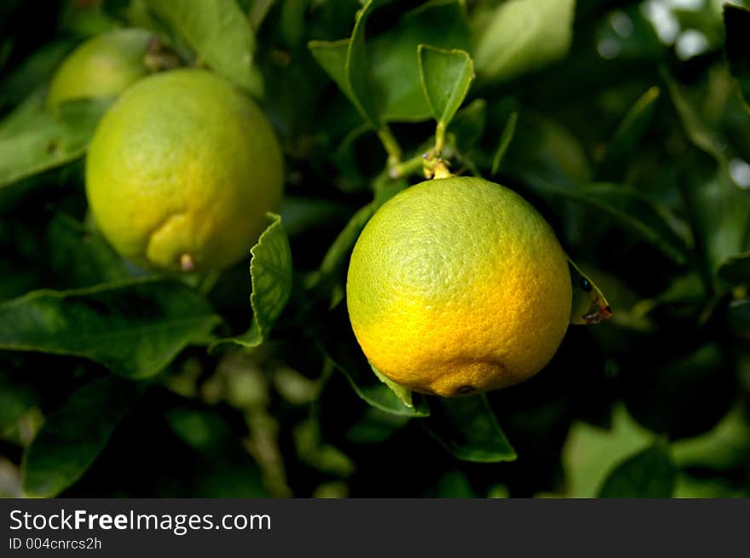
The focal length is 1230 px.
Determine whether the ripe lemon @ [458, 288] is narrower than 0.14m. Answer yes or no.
Yes
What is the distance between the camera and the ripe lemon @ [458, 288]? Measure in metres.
0.361m
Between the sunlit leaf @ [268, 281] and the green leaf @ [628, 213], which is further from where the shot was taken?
The green leaf
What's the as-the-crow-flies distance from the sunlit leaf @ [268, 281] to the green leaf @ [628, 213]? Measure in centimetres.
15.8cm
